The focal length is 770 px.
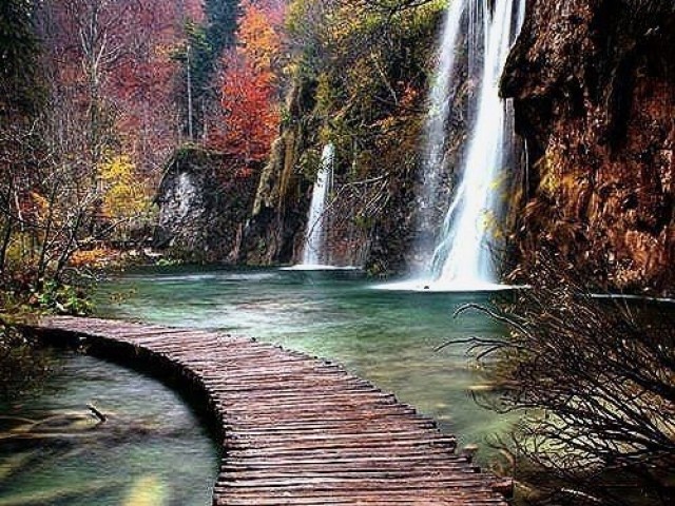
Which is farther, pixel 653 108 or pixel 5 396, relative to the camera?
pixel 653 108

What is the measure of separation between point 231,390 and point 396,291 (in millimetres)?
11679

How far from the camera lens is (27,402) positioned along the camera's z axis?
7574 millimetres

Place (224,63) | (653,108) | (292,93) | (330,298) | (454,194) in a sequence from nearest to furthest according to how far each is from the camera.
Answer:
(653,108)
(330,298)
(454,194)
(292,93)
(224,63)

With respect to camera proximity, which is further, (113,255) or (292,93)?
(292,93)

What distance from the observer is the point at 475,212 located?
1956cm

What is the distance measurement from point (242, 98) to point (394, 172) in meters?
17.3

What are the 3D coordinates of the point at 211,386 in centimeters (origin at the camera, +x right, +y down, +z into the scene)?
(-114, 120, 693)

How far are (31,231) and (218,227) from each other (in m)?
22.4

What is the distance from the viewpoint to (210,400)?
654 centimetres

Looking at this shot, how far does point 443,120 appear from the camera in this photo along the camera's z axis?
2400 centimetres

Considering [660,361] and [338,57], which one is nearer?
[660,361]

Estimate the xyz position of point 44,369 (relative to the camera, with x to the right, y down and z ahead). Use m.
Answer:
(-3.38, 1.35, 8.89)

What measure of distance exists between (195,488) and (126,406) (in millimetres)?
2565

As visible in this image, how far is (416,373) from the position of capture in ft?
28.1

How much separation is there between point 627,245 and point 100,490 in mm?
11611

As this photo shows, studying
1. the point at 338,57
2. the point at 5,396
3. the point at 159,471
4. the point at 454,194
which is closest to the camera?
the point at 159,471

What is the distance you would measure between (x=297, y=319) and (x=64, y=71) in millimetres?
27896

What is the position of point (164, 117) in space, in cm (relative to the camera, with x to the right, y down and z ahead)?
(-1038, -811, 4600)

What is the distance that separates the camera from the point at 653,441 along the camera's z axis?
387 centimetres

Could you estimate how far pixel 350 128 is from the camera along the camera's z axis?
26219 mm

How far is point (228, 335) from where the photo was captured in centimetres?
998

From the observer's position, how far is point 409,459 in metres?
4.54
